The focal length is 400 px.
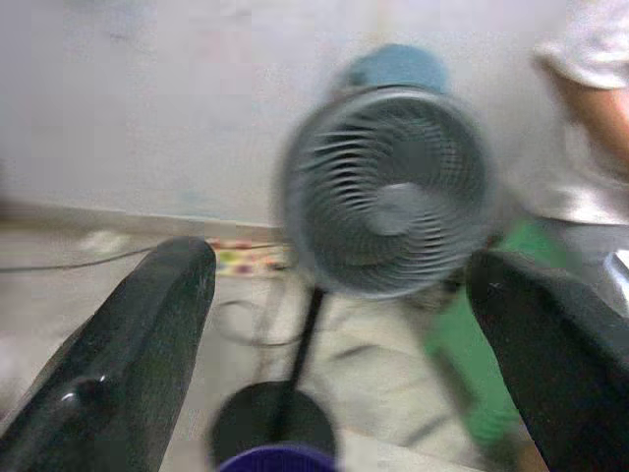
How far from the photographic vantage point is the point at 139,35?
1029 mm

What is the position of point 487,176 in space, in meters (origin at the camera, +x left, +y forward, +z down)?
(-0.210, 0.482, -0.070)

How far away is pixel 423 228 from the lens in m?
0.488

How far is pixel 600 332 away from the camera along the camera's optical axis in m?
0.062

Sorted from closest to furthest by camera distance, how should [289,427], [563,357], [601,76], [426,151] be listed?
[563,357], [426,151], [601,76], [289,427]

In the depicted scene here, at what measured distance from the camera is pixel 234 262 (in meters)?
1.290

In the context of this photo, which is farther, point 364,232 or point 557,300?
point 364,232

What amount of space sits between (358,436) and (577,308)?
3.153ft

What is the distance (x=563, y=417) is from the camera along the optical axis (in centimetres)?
6.7

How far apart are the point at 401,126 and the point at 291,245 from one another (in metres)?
0.182

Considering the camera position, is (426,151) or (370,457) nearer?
(426,151)

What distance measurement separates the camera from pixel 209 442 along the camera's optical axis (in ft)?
2.698

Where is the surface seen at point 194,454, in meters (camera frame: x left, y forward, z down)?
(0.246, 0.808, 0.450)

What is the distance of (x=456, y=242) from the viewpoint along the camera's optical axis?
50.2 centimetres

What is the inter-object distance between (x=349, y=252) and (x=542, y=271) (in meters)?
0.409

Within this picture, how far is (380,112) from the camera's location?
1.403 feet

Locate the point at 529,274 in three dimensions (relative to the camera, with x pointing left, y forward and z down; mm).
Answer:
(-42, 77, 8)

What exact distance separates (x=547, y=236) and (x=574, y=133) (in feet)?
0.725

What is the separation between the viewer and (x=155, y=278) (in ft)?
0.246

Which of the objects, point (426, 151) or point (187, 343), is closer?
point (187, 343)

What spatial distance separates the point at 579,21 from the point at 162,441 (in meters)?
0.886

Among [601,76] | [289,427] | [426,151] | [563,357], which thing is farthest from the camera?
[289,427]

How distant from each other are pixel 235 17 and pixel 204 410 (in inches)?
38.93
